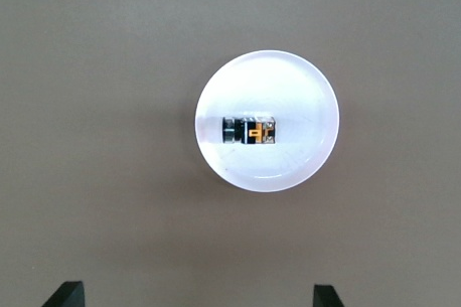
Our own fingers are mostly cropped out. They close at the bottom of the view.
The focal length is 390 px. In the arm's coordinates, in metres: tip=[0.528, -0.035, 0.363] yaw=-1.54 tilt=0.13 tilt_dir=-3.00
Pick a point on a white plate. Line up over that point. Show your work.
White plate: at (276, 85)
Where the gripper would land: (213, 132)
Error right in the picture ≈ 0.081 m
Error up in the picture ≈ 0.061 m
Picture right, in the arm's axes = (cos(yaw), sin(yaw)) = (cos(-1.54), sin(-1.54)) = (0.031, -1.000)
Picture up, in the arm's axes = (-sin(yaw), cos(yaw)) = (1.000, 0.031)
Move = error right × picture right + error up × picture up = 0.081 × (0.031, -1.000) + 0.061 × (1.000, 0.031) = (0.064, -0.079) m
Target = tip + move = (0.528, -0.035) + (0.064, -0.079) = (0.592, -0.114) m
Length of the move = √(0.064² + (-0.079)²) = 0.102 m
Lined up already (within 0.02 m)? 0.102 ≥ 0.02, so no
